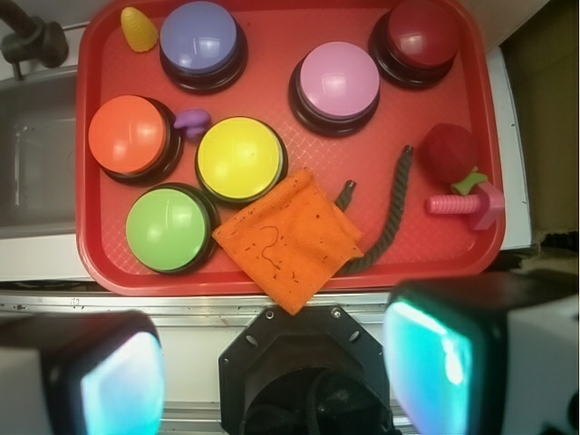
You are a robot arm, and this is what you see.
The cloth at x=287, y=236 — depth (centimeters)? 26.9 centimeters.
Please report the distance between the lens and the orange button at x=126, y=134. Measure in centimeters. 25.1 centimeters.
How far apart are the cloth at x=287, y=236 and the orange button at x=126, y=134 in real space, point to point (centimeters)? 16.5 centimeters.
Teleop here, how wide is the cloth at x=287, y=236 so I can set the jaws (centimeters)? 10.2 centimeters.
